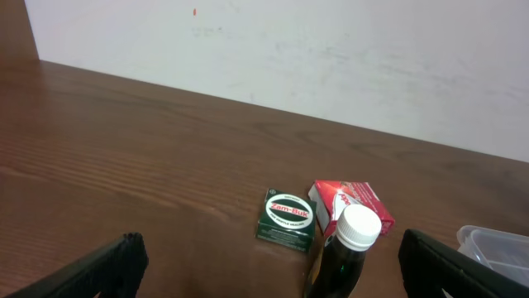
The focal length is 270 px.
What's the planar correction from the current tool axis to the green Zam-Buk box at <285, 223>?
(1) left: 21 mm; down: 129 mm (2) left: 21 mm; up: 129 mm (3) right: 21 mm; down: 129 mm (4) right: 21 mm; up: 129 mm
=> (3)
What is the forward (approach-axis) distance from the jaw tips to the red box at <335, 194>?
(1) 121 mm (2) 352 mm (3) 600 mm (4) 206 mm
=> (4)
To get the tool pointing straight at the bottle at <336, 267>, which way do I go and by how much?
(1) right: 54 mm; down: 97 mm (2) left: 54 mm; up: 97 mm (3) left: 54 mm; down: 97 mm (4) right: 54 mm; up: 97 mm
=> (1)
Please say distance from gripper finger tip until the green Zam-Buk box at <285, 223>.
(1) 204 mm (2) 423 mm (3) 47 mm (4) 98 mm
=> (1)
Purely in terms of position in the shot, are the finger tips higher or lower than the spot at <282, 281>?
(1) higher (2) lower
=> (1)
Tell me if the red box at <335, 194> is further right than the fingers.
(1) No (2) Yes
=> (2)
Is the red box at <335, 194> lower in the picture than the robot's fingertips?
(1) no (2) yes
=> (1)
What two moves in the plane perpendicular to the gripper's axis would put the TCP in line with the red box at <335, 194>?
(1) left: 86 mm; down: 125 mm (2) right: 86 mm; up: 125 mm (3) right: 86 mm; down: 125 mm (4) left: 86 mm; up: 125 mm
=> (3)
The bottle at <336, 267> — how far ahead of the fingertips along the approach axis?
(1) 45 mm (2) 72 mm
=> (2)
